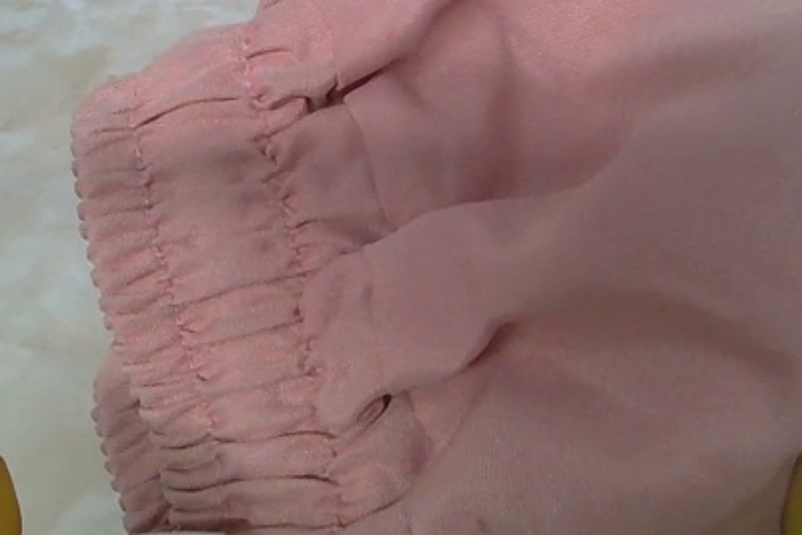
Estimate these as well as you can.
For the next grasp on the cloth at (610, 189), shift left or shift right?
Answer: right
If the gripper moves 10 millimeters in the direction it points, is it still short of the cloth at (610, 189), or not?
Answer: Yes.
